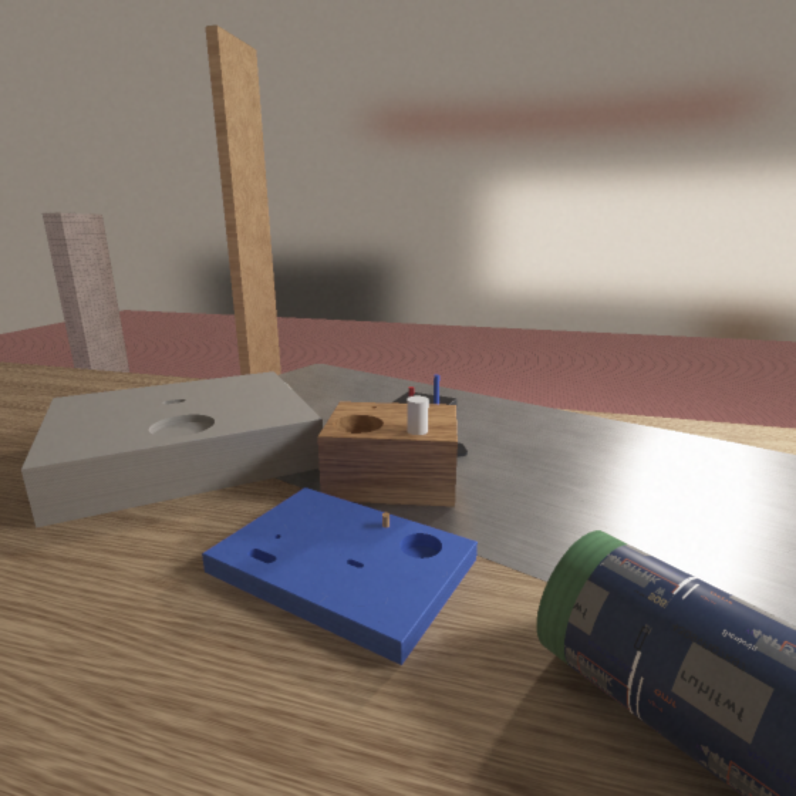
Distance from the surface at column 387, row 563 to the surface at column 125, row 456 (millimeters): 213
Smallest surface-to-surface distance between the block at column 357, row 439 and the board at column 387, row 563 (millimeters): 9
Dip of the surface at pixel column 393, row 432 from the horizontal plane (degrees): 2
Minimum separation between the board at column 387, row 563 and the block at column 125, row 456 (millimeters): 52
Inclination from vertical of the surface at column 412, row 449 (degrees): 0
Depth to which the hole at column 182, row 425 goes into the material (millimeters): 7
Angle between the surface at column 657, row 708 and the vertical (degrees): 5
